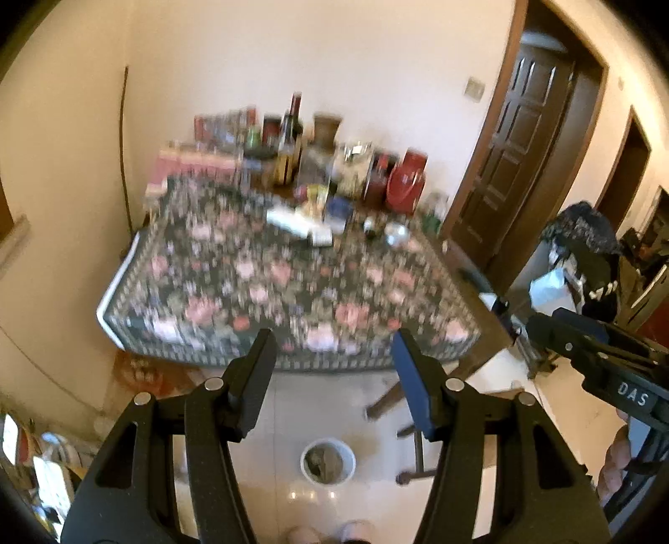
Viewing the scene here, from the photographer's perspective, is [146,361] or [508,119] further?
[508,119]

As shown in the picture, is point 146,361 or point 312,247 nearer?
point 312,247

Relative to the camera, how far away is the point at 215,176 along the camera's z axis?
63.4 centimetres

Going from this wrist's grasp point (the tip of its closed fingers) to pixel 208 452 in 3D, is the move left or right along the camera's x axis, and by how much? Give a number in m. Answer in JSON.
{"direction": "left", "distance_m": 0.029}

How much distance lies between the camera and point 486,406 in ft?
0.203

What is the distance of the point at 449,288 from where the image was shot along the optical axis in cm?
53.5

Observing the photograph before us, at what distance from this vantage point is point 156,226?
483mm

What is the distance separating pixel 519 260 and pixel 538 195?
19.48 inches

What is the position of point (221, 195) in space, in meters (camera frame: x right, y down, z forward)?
(-0.280, -0.186, 0.581)

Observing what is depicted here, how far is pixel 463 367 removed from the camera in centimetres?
79.0

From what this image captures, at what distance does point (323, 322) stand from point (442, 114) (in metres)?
0.935

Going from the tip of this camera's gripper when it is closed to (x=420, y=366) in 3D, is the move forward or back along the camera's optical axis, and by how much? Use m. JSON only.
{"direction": "back", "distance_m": 0.048}

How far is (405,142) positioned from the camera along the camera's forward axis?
91.5 cm

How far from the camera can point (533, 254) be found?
4.640ft

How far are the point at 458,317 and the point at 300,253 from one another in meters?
0.354

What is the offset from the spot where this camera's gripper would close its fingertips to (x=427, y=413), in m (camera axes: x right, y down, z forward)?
(0.027, 0.006, -0.069)

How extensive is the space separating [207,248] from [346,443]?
88.4 centimetres

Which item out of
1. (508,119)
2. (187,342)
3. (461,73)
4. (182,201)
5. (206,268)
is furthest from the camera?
(508,119)

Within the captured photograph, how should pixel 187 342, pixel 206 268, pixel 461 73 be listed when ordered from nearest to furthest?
pixel 187 342, pixel 206 268, pixel 461 73

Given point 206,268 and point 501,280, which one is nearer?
point 206,268

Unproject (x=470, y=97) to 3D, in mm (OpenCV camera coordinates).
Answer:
(556, -703, 765)

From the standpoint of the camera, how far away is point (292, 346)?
390 millimetres

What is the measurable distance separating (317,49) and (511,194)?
1.620 meters

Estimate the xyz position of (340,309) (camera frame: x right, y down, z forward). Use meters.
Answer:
(0.012, 0.069, 0.443)

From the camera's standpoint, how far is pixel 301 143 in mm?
737

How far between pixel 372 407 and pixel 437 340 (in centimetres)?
65.3

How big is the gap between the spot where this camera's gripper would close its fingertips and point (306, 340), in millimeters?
274
